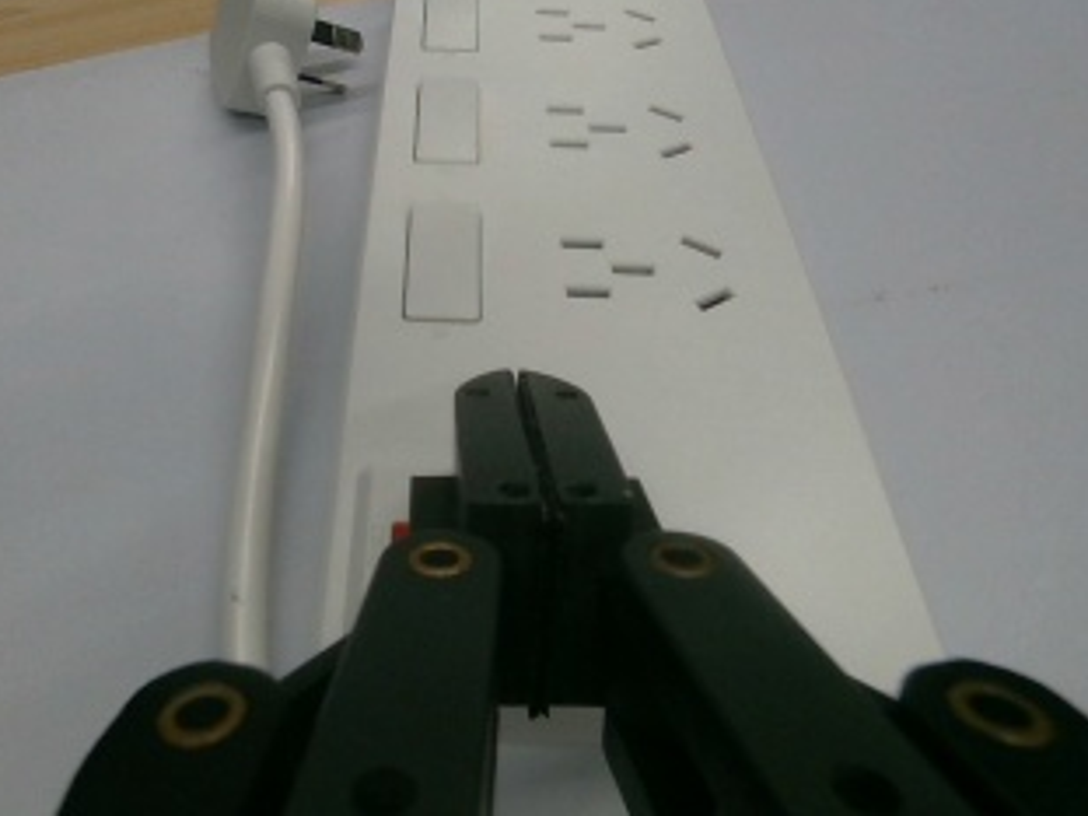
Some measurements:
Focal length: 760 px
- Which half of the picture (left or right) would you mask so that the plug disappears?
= left
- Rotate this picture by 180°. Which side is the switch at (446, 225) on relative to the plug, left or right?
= left
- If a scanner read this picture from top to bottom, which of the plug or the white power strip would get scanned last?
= the white power strip
